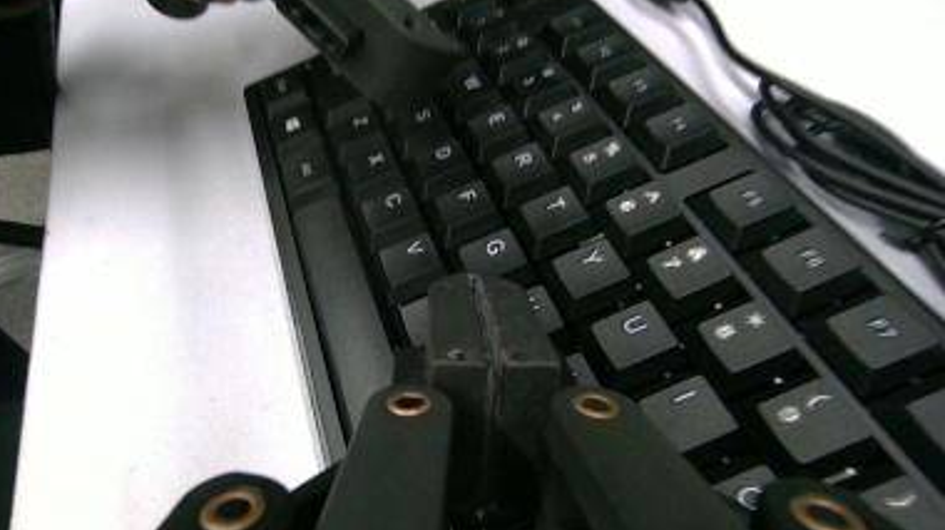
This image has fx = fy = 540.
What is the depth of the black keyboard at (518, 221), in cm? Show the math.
Physical size ≈ 17.6 cm
Edge pixels: (264, 167), (928, 308)
Size in pixels = √((928 − 264)² + (308 − 167)²) = 679 px
Distance = focal length × physical size ÷ size in pixels = 540 × 17.6 ÷ 679 = 14.0 cm
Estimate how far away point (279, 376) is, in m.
0.153
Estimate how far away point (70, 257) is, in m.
0.200
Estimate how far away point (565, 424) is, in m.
0.065
